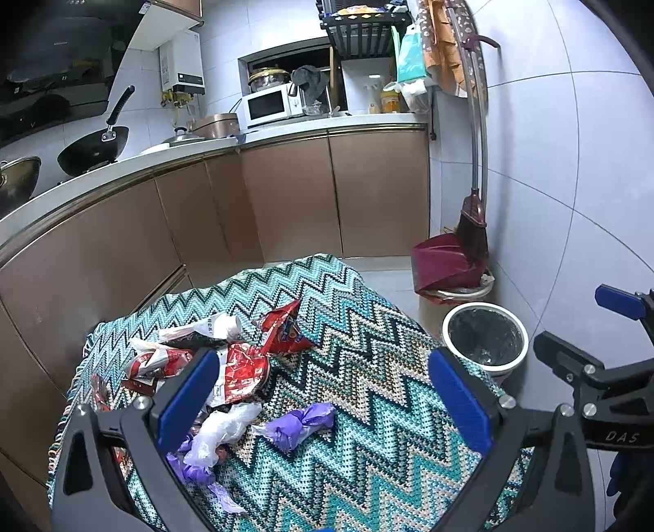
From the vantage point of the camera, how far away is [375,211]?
46.35 inches

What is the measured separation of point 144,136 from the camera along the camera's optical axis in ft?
3.286

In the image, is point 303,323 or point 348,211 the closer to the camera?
point 303,323

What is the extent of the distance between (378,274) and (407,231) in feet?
0.912

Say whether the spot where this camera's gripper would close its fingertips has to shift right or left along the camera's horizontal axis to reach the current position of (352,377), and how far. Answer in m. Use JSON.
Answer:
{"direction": "right", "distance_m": 0.034}

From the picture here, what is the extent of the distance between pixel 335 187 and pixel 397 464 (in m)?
1.133

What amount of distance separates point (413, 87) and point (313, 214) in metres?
0.763

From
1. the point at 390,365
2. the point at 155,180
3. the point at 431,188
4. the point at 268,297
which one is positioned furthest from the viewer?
the point at 431,188

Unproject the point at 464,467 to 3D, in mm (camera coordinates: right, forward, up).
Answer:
(131, 154, -178)

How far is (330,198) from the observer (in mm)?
1173

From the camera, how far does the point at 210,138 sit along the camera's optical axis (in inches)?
50.33

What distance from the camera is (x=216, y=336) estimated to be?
29.8 centimetres

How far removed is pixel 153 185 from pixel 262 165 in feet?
2.070

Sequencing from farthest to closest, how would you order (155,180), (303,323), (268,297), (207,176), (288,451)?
(207,176), (155,180), (268,297), (303,323), (288,451)

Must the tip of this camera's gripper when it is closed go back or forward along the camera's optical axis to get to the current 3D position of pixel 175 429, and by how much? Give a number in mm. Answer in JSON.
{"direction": "back", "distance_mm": 64}

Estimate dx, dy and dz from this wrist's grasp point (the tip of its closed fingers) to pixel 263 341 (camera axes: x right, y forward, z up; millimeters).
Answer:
(-67, 139, -39)

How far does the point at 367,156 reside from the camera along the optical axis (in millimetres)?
1037

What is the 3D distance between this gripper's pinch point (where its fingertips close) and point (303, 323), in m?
0.242

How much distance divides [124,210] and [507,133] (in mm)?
1101

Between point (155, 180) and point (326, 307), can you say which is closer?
point (326, 307)

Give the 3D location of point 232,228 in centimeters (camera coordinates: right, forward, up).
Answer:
(-41.3, 107.5, 21.2)

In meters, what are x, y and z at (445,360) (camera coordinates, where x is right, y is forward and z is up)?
(0.052, 0.093, -0.036)

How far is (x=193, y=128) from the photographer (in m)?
1.259

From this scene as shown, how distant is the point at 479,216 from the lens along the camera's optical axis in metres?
0.583

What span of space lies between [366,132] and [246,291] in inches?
35.75

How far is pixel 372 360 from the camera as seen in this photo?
287mm

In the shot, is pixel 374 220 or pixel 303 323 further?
pixel 374 220
